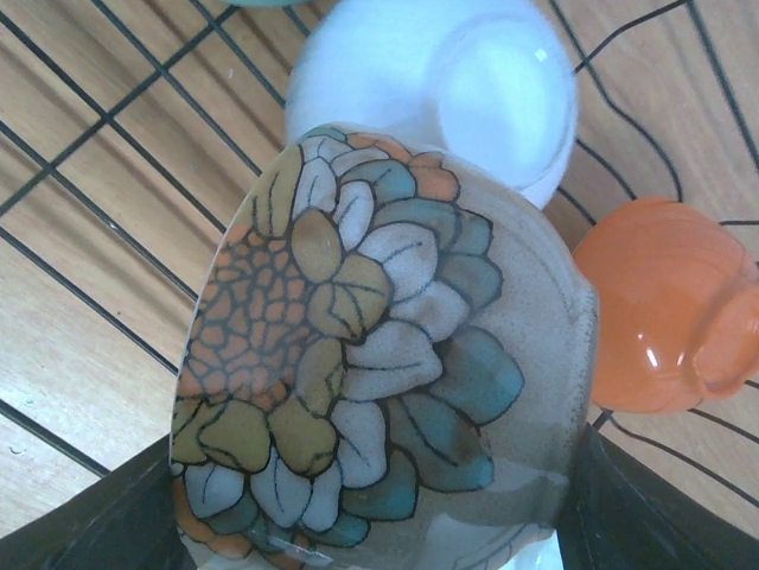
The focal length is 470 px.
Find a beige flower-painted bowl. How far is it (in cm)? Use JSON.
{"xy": [383, 388], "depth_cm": 6.9}
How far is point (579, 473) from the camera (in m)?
0.08
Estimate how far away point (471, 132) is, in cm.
15.0
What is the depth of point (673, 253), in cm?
20.6
